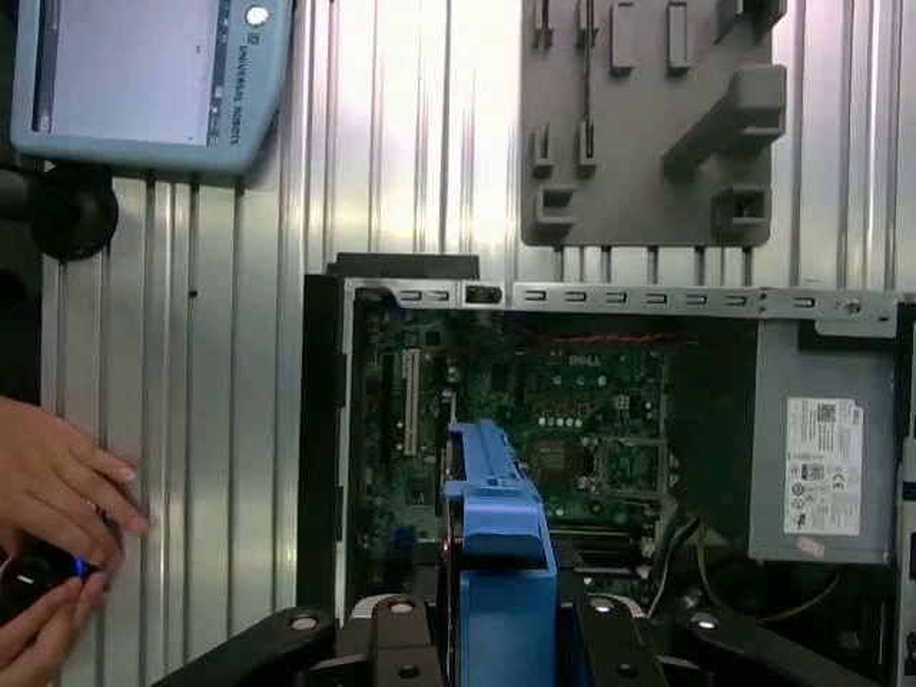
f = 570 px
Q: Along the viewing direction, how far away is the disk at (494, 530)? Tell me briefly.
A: Depth: 12.8 cm.
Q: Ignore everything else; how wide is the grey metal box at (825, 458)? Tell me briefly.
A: Best guess: 14.7 cm.
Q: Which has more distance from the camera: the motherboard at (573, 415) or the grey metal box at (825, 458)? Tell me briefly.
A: The motherboard is more distant.
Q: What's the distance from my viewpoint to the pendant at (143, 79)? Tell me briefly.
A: About 46.6 cm from the camera.
